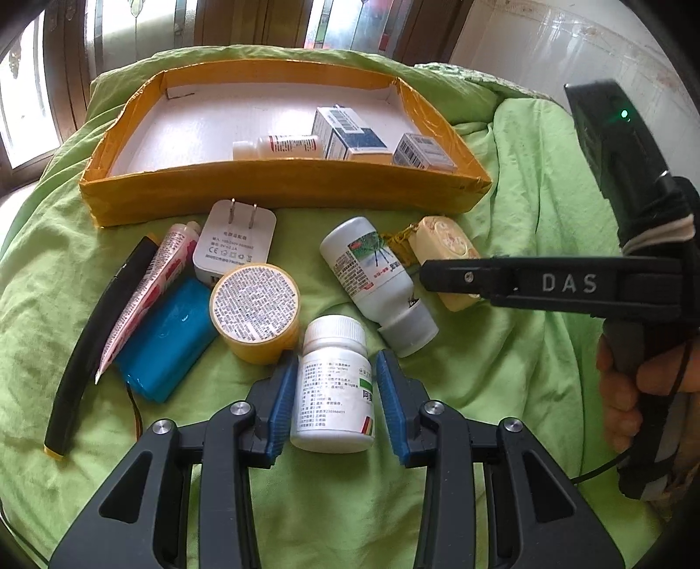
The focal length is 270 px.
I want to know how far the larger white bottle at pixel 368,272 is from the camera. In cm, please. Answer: 13.7 cm
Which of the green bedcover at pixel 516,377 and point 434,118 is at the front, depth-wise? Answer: The green bedcover at pixel 516,377
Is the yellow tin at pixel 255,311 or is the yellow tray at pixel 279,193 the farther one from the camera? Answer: The yellow tray
